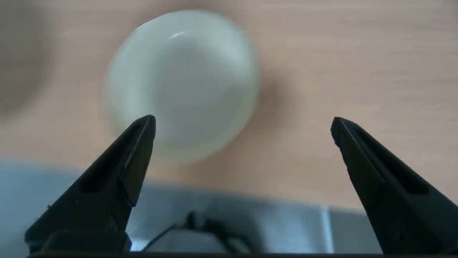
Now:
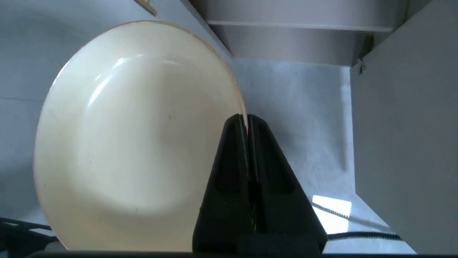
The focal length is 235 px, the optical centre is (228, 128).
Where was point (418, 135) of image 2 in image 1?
out of view
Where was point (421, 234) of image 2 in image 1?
out of view
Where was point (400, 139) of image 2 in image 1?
out of view
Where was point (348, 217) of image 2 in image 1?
out of view
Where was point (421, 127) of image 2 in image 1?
out of view
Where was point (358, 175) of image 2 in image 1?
out of view
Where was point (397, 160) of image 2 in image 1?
out of view
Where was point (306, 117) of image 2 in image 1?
[288, 219]
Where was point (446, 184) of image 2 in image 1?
out of view
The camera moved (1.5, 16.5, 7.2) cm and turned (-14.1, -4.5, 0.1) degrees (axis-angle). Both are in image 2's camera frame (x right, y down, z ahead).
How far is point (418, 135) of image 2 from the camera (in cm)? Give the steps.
In image 1: out of view, so can't triangulate
Depth by eye ~ 36.8 cm
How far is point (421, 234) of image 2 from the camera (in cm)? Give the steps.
In image 1: out of view, so can't triangulate
Depth by eye ~ 37.1 cm
